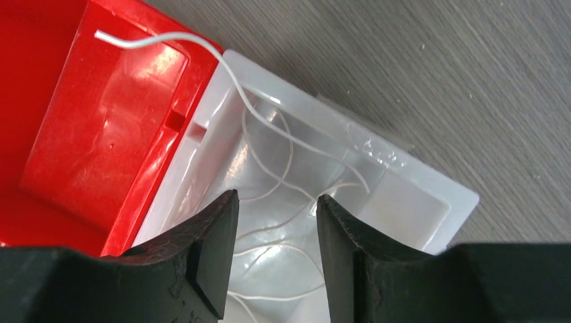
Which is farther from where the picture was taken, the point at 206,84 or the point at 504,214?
the point at 504,214

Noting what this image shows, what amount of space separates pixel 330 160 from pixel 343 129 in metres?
0.08

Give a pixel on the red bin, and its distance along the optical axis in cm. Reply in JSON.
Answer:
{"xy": [87, 134], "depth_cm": 19.7}

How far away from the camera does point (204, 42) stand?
105 millimetres

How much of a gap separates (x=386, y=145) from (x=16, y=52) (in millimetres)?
197

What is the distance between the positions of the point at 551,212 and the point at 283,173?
7.36 inches

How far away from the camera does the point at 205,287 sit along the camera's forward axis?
0.09 meters

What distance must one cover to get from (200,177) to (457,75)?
169 millimetres

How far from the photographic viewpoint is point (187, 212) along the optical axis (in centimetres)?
16.1

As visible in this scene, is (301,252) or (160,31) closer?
(160,31)

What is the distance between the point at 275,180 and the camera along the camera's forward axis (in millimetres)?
199

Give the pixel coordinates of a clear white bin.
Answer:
(431, 195)

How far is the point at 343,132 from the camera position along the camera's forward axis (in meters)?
0.12

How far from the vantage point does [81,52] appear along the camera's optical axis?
0.18 meters

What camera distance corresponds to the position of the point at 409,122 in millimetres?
190

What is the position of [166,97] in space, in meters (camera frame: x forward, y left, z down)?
(0.189, 0.075, -0.044)

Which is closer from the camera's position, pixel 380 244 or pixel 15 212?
pixel 380 244

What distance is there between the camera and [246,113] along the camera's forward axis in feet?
0.62

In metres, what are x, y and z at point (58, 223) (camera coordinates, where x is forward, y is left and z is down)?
(0.200, 0.155, 0.040)
